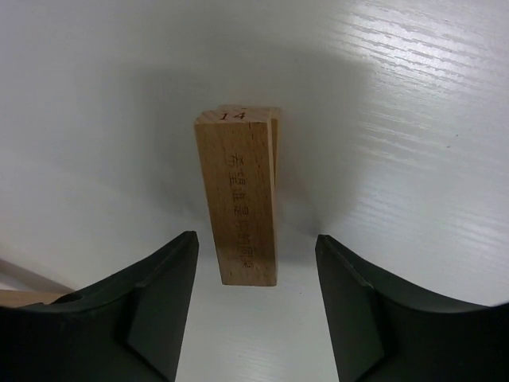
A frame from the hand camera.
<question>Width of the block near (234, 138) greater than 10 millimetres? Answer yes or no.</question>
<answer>yes</answer>
